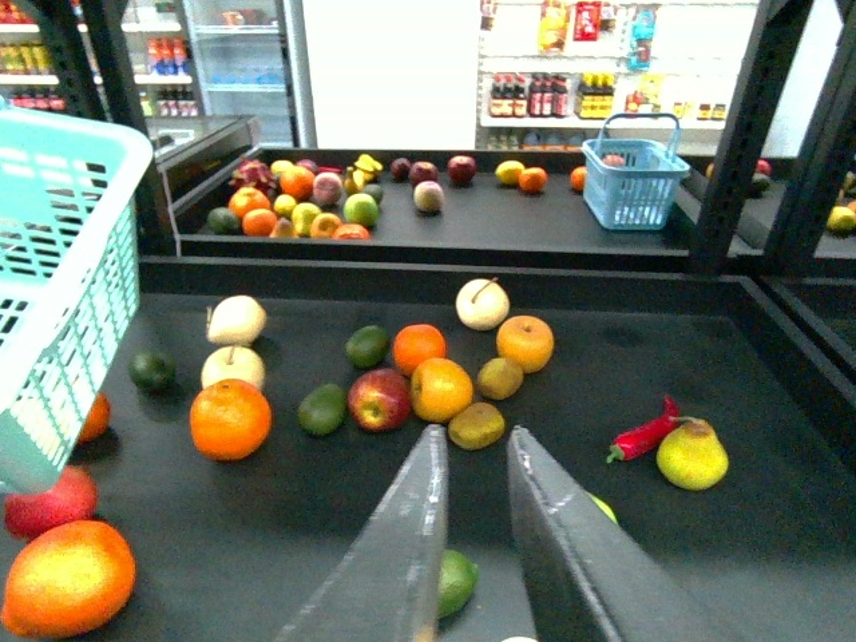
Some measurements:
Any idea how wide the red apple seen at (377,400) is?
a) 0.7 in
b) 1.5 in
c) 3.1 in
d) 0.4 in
c
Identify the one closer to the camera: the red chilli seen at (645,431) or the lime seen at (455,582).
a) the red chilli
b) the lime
b
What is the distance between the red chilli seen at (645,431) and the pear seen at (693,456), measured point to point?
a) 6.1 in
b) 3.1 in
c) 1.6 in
b
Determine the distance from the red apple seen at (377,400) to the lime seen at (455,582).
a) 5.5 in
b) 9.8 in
b
